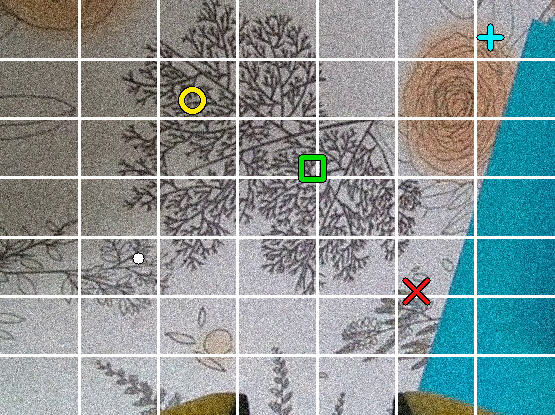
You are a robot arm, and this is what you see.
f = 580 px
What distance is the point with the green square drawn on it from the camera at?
~142 millimetres.
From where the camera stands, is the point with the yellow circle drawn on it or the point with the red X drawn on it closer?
The point with the yellow circle drawn on it.
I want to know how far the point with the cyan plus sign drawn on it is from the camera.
~158 millimetres.
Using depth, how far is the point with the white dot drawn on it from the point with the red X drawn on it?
~81 millimetres.
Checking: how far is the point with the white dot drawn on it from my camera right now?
~129 millimetres.
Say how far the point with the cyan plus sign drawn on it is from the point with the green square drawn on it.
~65 millimetres.
